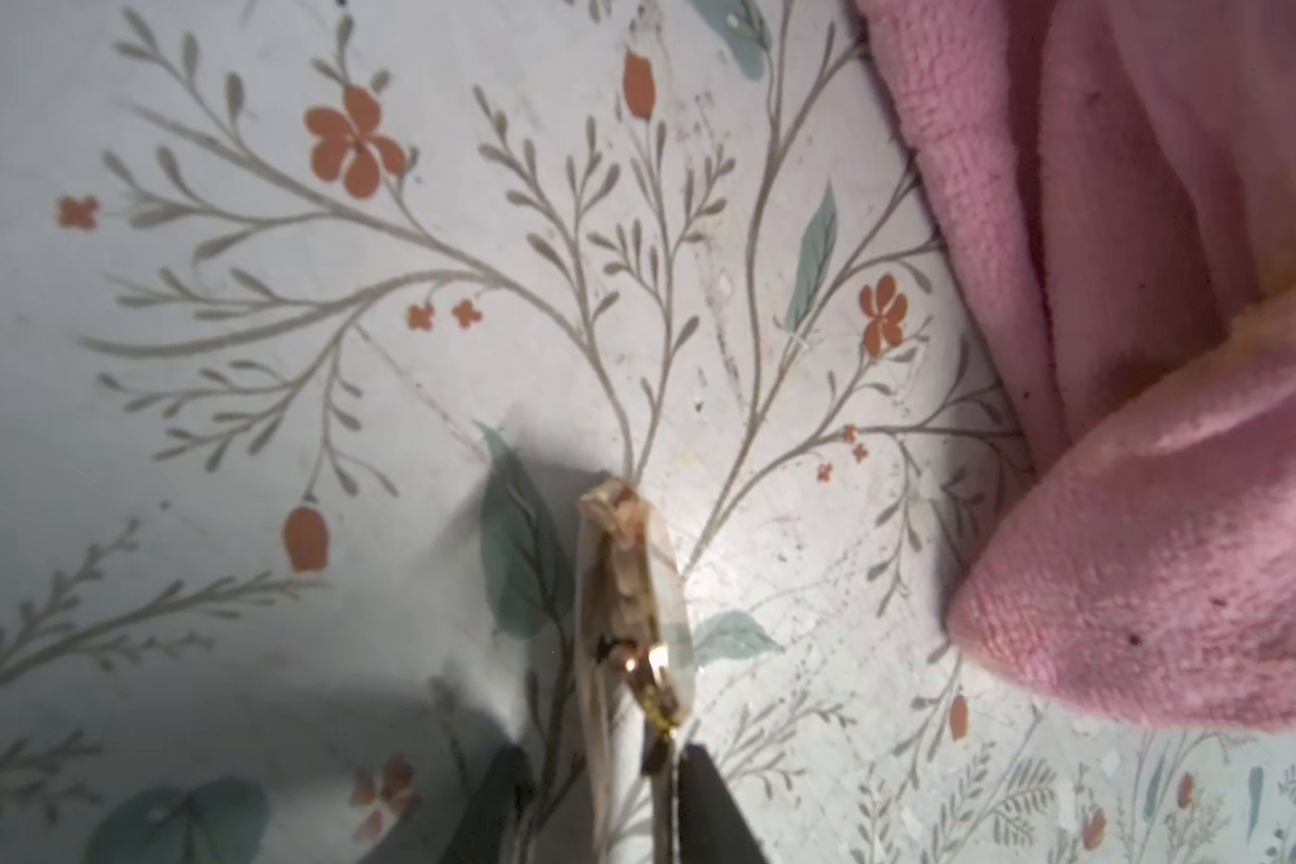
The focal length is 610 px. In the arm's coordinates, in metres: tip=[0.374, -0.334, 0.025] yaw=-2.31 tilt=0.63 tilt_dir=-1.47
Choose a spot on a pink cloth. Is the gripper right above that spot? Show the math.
Pink cloth: at (1170, 74)
Spot straight below the gripper: (579, 759)
Error right in the picture: about 0.104 m
Error up in the picture: about 0.111 m
Picture right, in the arm's axes = (cos(yaw), sin(yaw)) = (cos(-2.31), sin(-2.31)) = (-0.674, -0.739)
Picture up, in the arm's axes = (-sin(yaw), cos(yaw)) = (0.739, -0.674)
Move = error right * picture right + error up * picture up = 0.104 * (-0.674, -0.739) + 0.111 * (0.739, -0.674) = (0.012, -0.152) m
New position = tip + move = (0.374, -0.334) + (0.012, -0.152) = (0.386, -0.486) m
Length of the move = sqrt(0.012^2 + (-0.152)^2) = 0.152 m
Lined up (within 0.02 m)? 0.152 >= 0.02, so no
